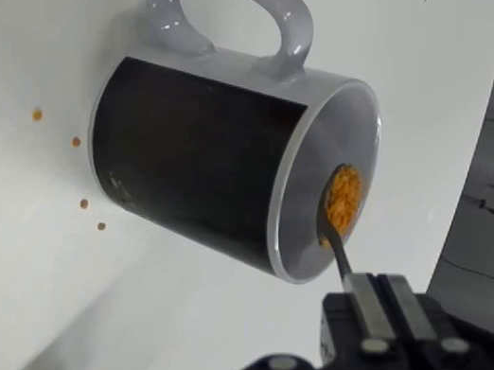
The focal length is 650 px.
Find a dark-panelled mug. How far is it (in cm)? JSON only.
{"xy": [202, 157], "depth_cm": 24.5}
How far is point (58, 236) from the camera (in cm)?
28.7
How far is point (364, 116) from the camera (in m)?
0.27
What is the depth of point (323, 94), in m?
0.24
